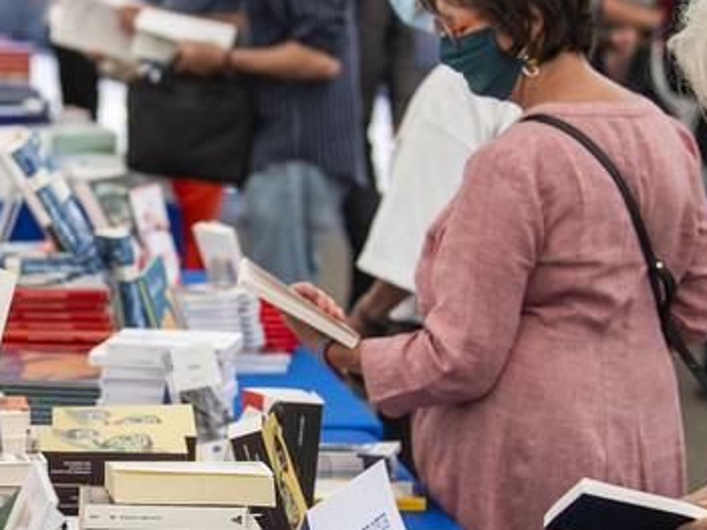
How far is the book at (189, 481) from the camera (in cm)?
244.5
